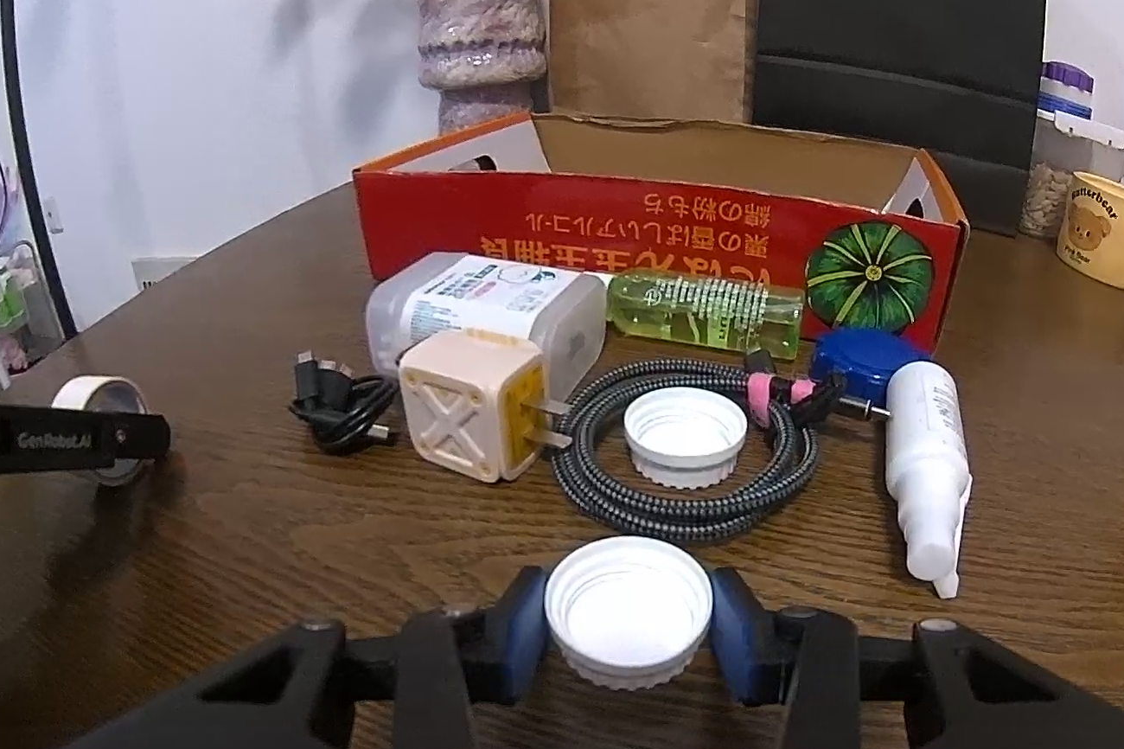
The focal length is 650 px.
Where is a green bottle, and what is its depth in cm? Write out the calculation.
Location: (706, 311)
Opposite edges: (699, 345), (710, 276)
Size in the image = √((710 − 699)² + (345 − 276)²) = 70 px
True size ≈ 3.1 cm
Distance = focal length × true size / size in the image = 650 × 3.1 / 70 = 28.8 cm
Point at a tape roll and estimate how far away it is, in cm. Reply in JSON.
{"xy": [82, 393], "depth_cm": 18.5}
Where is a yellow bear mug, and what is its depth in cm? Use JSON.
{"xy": [1114, 229], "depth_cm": 38.8}
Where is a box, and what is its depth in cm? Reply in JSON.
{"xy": [855, 221], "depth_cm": 26.0}
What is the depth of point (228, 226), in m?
0.889
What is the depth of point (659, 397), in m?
0.229
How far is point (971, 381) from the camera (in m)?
0.275
